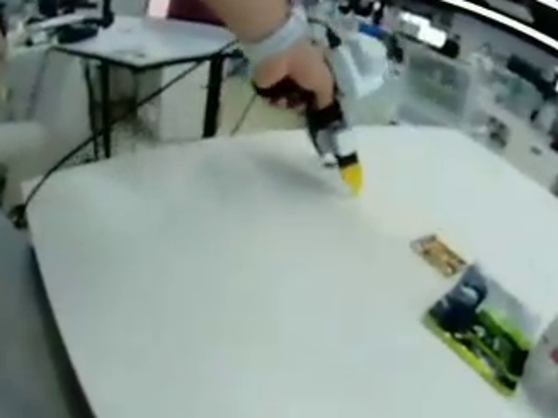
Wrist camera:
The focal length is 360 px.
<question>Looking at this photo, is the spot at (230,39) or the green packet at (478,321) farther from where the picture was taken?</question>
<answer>My answer is the spot at (230,39).</answer>
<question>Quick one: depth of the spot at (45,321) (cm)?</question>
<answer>I'd say 22.7 cm.</answer>
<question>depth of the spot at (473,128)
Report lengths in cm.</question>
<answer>I'd say 183.1 cm.</answer>
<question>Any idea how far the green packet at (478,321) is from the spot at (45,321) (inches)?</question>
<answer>The distance is about 15.6 in.</answer>
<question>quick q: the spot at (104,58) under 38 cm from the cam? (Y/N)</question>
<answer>N</answer>
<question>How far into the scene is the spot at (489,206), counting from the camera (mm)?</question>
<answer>591 mm or so.</answer>
